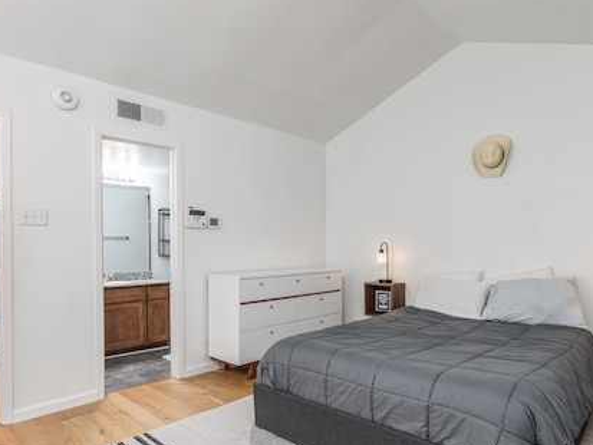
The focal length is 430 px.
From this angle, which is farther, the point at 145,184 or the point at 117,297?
the point at 145,184

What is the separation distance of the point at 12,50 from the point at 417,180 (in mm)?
3440

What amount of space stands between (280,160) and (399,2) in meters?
1.97

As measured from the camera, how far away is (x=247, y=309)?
3.68 meters

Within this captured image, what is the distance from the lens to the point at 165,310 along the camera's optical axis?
4.90m

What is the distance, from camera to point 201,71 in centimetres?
349

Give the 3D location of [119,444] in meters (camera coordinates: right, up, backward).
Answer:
(-1.04, -1.31, -2.46)

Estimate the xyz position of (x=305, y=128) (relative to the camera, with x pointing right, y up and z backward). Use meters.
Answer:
(0.10, 1.01, -4.74)

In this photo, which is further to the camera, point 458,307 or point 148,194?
point 148,194

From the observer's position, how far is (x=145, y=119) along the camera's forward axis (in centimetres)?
359

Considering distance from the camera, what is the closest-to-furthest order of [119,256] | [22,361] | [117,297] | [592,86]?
1. [22,361]
2. [592,86]
3. [117,297]
4. [119,256]

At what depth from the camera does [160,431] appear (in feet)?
8.60

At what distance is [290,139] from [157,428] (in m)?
3.20

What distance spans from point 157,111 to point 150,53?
57 cm

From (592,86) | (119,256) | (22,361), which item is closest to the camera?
(22,361)

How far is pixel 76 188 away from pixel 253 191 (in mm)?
1717

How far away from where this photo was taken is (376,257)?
4588 millimetres

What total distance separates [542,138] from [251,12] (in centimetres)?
250

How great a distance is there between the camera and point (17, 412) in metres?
2.78

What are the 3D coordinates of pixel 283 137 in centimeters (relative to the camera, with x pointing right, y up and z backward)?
(-14, 91, -474)

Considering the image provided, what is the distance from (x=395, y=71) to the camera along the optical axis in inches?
164

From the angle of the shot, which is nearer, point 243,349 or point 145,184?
point 243,349

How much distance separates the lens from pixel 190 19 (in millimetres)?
2966
